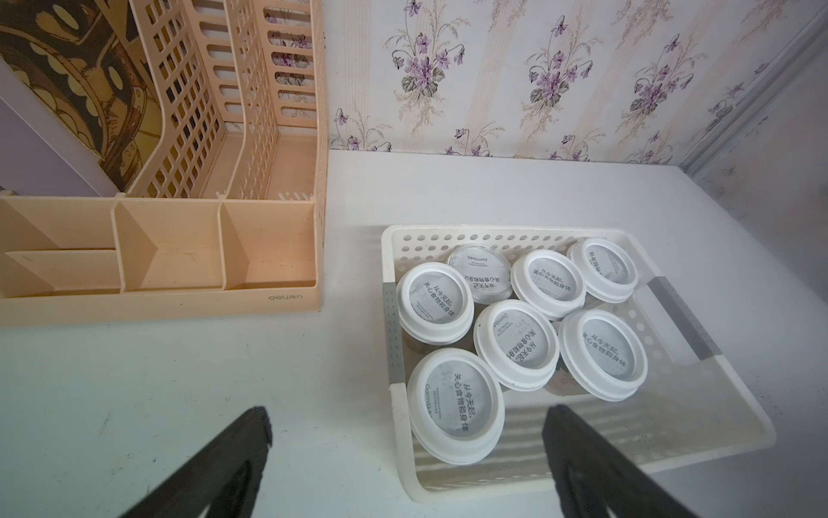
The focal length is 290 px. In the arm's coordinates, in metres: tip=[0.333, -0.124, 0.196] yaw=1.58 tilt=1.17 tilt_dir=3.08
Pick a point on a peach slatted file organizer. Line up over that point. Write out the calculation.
Peach slatted file organizer: pixel (156, 251)
Spot straight below the gripper: (373, 477)
Error right in the picture ≈ -0.230 m
Error up in the picture ≈ 0.167 m
Picture right, in the arm's axes = (cos(yaw), sin(yaw)) = (cos(1.58), sin(1.58)) = (-0.009, 1.000)
Picture up, in the arm's axes = (-sin(yaw), cos(yaw)) = (-1.000, -0.009)
Move = error right · picture right + error up · picture up = -0.230 · (-0.009, 1.000) + 0.167 · (-1.000, -0.009) = (-0.165, -0.232) m
Target = tip + move = (0.333, -0.124) + (-0.165, -0.232) = (0.168, -0.356) m
Length of the move = √((-0.165)² + (-0.232)²) = 0.285 m
Lined up before the move (within 0.02 m)? 0.285 ≥ 0.02, so no
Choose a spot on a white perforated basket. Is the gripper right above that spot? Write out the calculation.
White perforated basket: pixel (493, 232)
Spot straight below the gripper: (373, 477)
Error right in the picture ≈ 0.109 m
Error up in the picture ≈ 0.198 m
Picture right, in the arm's axes = (cos(yaw), sin(yaw)) = (cos(1.58), sin(1.58)) = (-0.009, 1.000)
Picture up, in the arm's axes = (-sin(yaw), cos(yaw)) = (-1.000, -0.009)
Move = error right · picture right + error up · picture up = 0.109 · (-0.009, 1.000) + 0.198 · (-1.000, -0.009) = (-0.199, 0.107) m
Target = tip + move = (0.333, -0.124) + (-0.199, 0.107) = (0.134, -0.017) m
Length of the move = √((-0.199)² + 0.107²) = 0.226 m
Lined up (within 0.02 m)? 0.226 ≥ 0.02, so no
